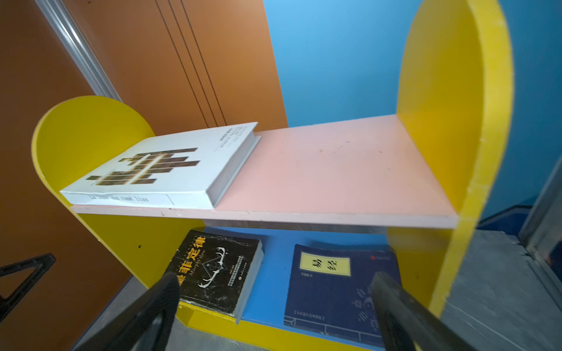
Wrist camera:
Prompt: Is the navy book @ (328, 307) positioned less than 0.6 meters from the arm's fingertips? Write 1 for yes and 0 for no.
Response: 1

Prompt: Quick one: lateral offset from the jaws to the black book @ (215, 262)? Roughly is fine. Tell me briefly.
Response: 0.13 meters to the left, roughly.

Prompt: Align with the white book @ (176, 171): left or right? Tell me briefly.
Response: From what I can see, left.

Prompt: how far left or right do the fingers have to go to be in line with the yellow label
Roughly is fine. Tell me briefly.
Response: For the yellow label: 0.09 meters to the right.

